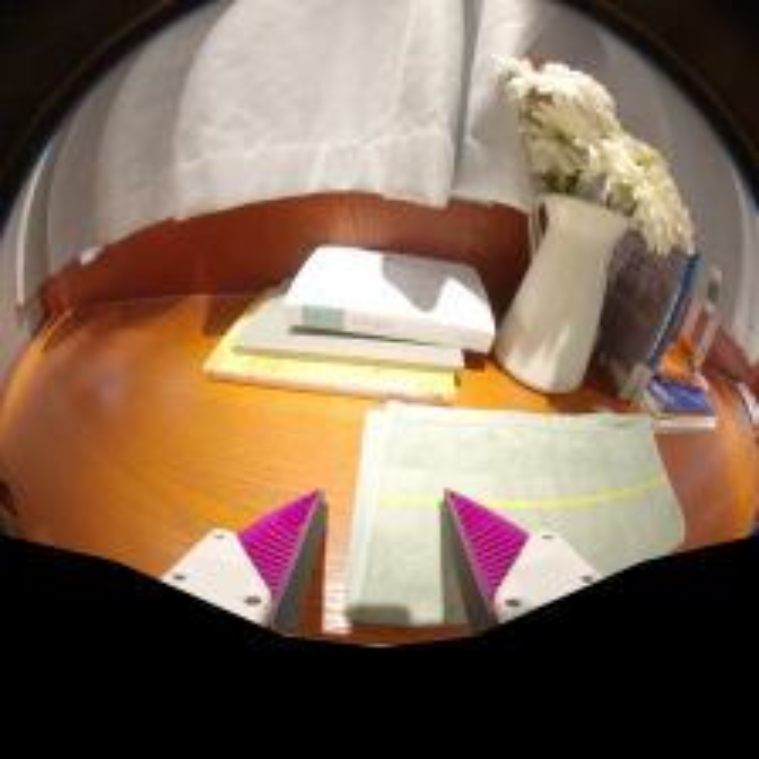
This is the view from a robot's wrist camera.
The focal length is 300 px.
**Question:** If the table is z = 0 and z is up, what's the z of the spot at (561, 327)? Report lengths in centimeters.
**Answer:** 8.1

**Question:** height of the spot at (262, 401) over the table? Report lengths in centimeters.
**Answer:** 0.0

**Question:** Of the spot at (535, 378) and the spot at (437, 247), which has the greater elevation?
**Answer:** spot at (437, 247)

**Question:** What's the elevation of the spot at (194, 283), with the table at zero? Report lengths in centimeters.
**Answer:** 2.7

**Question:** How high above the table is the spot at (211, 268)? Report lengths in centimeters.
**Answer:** 5.3

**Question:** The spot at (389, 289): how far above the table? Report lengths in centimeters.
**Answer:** 7.1

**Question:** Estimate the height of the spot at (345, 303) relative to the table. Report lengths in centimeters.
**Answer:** 6.9

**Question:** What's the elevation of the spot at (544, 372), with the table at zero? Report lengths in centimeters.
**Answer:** 2.9

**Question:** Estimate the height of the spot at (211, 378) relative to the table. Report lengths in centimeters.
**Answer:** 0.0

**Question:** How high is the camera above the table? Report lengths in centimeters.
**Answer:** 21.1

